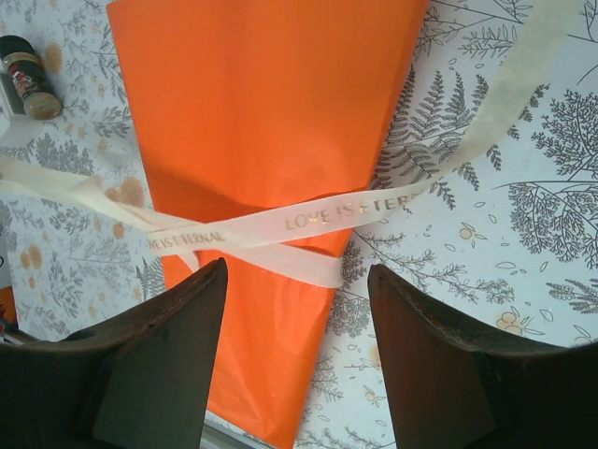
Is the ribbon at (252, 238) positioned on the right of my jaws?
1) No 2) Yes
1) No
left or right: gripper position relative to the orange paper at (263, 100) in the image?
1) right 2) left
1) right
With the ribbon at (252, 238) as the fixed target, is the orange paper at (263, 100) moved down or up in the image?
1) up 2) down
2) down
